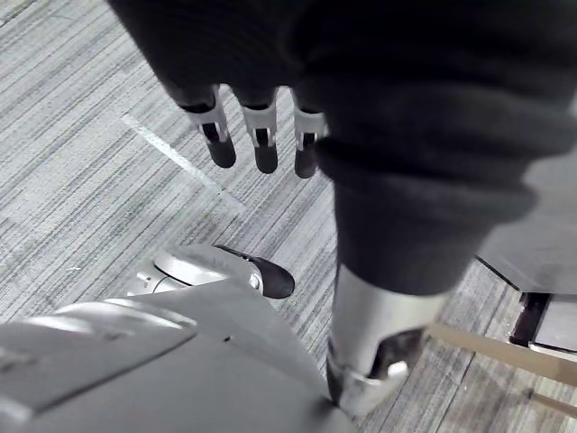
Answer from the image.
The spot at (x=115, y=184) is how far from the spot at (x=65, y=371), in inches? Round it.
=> 22 in
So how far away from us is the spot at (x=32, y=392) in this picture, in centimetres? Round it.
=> 7 cm
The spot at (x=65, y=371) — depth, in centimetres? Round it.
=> 9 cm
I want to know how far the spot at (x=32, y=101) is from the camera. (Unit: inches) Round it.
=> 21 in
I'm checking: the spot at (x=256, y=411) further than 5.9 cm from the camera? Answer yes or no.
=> yes
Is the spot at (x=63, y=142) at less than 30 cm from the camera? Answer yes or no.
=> no
